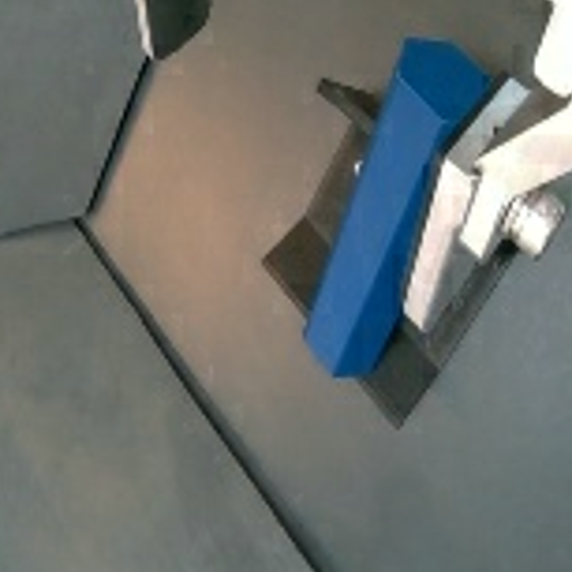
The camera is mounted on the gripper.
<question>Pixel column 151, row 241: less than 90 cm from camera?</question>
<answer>Yep</answer>
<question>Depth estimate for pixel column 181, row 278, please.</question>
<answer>47.6 cm</answer>
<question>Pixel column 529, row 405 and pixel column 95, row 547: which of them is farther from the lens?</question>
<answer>Pixel column 95, row 547</answer>
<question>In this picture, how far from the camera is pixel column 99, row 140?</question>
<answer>48.6 cm</answer>
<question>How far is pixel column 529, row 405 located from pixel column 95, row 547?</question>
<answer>30.9 cm</answer>
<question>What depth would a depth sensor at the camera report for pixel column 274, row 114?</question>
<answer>41.9 cm</answer>
